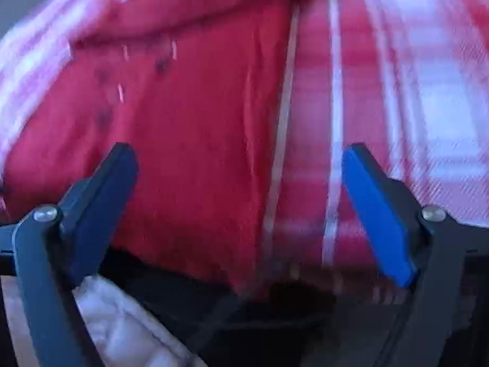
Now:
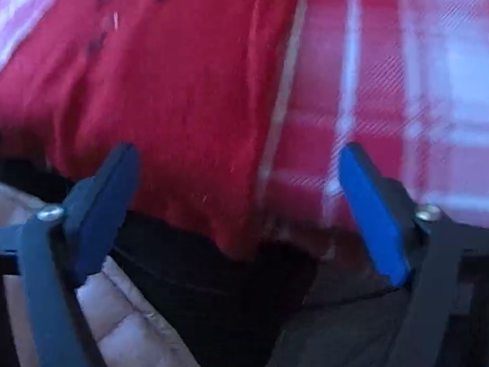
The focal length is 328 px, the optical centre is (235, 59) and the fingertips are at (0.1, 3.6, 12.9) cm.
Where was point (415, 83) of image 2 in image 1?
[397, 131]
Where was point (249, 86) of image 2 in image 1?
[248, 150]
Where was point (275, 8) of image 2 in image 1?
[265, 74]
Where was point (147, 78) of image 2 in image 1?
[155, 149]
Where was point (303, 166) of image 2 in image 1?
[302, 217]
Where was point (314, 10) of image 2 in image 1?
[301, 73]
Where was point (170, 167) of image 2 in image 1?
[184, 226]
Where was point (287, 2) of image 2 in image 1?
[276, 68]
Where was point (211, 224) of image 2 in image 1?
[225, 272]
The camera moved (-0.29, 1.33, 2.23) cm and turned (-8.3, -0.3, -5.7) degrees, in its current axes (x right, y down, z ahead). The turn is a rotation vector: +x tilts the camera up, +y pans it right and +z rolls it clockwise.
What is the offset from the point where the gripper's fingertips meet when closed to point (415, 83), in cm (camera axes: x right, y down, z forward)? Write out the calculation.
Match in image 1: (397, 131)
Lens distortion: too large to triangulate
Depth ≈ 15.7 cm
Right of the camera ≈ 9.7 cm
Down from the camera ≈ 1.3 cm
Offset = (right, down, depth) - fingertips = (9.7, 1.3, 15.7) - (0.1, 3.6, 12.9) = (9.6, -2.3, 2.8) cm
Would closing now pinch that exact spot? no
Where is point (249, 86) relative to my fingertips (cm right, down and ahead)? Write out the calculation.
Match in image 1: (248, 150)
Lens distortion: too large to triangulate
Depth ≈ 18.2 cm
Right of the camera = (x - centre x) · depth / focal length = (249 - 235) · 18.2 / 328 = 0.8 cm
Down from the camera = (y - centre y) · depth / focal length = (86 - 59) · 18.2 / 328 = 1.5 cm
Offset = (right, down, depth) - fingertips = (0.8, 1.5, 18.2) - (0.1, 3.6, 12.9) = (0.7, -2.1, 5.3) cm
Would closing now pinch that exact spot? no
